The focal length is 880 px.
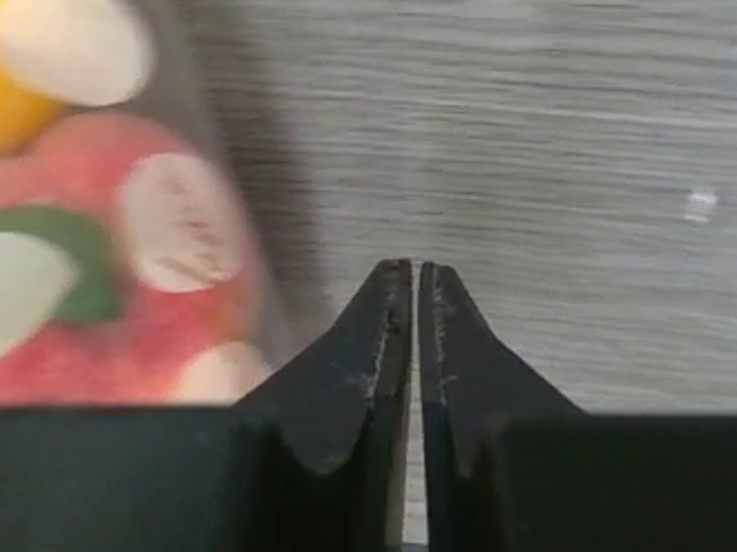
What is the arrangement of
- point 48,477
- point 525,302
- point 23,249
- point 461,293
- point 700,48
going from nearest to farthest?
point 48,477 < point 461,293 < point 23,249 < point 700,48 < point 525,302

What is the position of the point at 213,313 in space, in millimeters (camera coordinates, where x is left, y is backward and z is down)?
(31, -182, 7)

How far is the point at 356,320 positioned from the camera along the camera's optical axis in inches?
4.51

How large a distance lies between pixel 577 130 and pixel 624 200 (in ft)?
0.065

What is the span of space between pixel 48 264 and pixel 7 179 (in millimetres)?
19

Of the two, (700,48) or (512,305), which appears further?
(512,305)

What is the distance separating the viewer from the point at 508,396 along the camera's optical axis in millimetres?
89

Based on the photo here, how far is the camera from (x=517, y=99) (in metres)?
0.202

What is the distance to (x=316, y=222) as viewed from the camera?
22.3 cm

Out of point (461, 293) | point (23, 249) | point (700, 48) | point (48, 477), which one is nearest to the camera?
point (48, 477)

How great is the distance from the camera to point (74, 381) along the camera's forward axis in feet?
0.548

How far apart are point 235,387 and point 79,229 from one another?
44 millimetres

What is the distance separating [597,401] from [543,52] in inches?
3.40

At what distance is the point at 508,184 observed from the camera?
20.8 cm

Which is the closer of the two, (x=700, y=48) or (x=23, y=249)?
(x=23, y=249)

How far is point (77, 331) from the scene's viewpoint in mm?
169

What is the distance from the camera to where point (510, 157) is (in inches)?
8.12

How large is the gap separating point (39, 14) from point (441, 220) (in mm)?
101

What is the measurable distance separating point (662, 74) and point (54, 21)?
132 mm

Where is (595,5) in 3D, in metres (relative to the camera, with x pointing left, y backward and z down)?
(-0.052, -0.192, -0.062)

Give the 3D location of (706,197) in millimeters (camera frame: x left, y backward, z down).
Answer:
(-79, -198, -18)

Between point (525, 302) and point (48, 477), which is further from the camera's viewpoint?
point (525, 302)

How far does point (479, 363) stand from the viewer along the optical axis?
99mm
